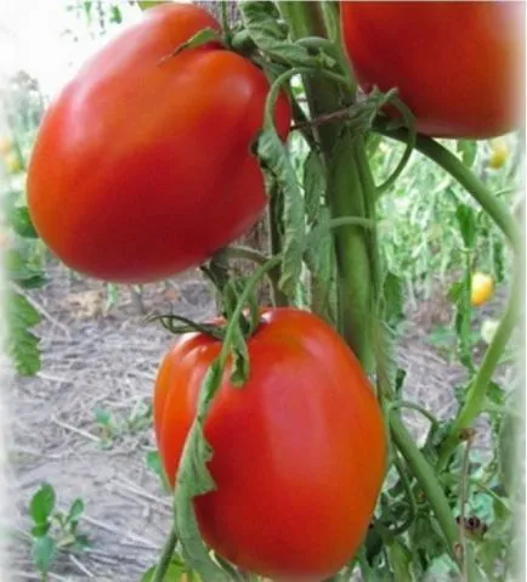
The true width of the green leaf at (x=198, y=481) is 1.2 cm.
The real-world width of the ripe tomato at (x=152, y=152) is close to 7.9 cm.
